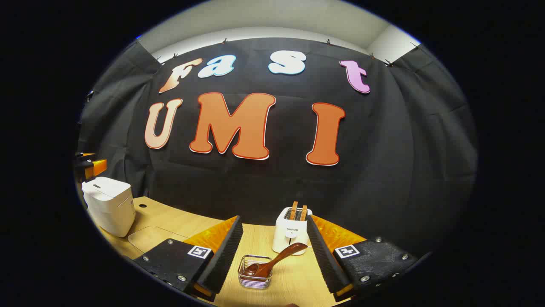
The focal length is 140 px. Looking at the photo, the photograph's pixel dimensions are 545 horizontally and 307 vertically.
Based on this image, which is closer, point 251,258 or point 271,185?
point 251,258

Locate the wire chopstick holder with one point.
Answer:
(253, 280)

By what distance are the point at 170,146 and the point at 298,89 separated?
674 millimetres

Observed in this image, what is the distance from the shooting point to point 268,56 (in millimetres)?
540

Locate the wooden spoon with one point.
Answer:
(274, 260)

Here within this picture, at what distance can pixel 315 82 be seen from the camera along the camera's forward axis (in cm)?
54.4

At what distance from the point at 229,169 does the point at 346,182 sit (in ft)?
1.740

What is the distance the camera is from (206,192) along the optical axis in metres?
0.545

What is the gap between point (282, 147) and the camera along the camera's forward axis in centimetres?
53.4

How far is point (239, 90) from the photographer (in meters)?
0.520

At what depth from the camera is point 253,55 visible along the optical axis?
53.9cm

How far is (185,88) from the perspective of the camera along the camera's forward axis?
522 millimetres

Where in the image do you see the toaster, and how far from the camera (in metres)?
(291,235), 0.338 metres

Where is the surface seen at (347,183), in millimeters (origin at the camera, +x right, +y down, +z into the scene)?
(347, 142, 559)

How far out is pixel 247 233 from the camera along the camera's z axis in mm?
504

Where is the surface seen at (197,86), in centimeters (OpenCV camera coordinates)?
(-38.7, -40.4, 52.2)

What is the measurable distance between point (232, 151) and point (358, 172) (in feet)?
1.904

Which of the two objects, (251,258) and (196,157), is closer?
(251,258)

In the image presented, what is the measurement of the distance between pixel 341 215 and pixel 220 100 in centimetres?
83.2
